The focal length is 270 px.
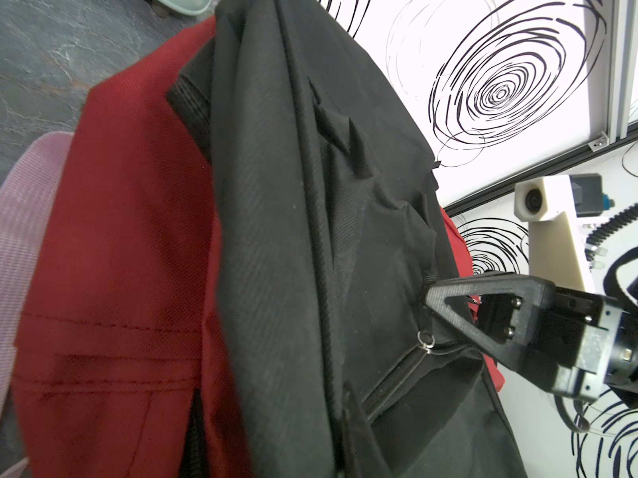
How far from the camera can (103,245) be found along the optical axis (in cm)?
10.3

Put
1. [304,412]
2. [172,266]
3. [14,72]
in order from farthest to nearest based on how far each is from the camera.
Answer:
[14,72] → [172,266] → [304,412]

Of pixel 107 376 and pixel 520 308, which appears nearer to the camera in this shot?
pixel 107 376

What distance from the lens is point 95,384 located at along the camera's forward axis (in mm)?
95

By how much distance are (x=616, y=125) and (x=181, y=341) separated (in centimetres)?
93.5

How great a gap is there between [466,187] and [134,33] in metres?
0.859

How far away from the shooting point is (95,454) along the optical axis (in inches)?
3.52

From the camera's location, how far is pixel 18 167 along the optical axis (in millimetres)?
137

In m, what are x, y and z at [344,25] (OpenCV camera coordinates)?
(0.042, -0.331, 0.443)

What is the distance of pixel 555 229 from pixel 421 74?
1.434 feet

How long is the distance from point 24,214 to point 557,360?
1.057 feet

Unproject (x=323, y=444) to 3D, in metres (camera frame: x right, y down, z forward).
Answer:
(0.001, 0.049, 0.067)

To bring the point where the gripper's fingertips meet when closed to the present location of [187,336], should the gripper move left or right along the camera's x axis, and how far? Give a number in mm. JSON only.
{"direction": "left", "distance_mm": 56}

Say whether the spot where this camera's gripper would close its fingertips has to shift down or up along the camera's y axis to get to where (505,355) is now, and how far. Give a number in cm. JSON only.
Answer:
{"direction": "down", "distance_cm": 2.9}

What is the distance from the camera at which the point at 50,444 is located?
0.284ft

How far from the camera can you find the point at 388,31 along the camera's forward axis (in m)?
0.458

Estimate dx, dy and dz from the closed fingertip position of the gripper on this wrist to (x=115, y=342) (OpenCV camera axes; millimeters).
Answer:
(-77, -15, 4)

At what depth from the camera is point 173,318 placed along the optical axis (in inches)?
4.35

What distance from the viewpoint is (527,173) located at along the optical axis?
766mm

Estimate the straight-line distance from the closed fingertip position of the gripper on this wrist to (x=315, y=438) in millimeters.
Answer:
30

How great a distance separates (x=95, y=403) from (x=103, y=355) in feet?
0.049

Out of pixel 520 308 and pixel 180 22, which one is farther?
pixel 180 22

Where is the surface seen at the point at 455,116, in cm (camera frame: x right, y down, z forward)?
(31.7, -26.4, 61.3)

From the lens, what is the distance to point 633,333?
0.543 ft

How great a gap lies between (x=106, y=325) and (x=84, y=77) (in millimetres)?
174

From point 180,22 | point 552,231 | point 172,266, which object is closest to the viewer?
point 172,266

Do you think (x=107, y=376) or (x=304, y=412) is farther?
(x=107, y=376)
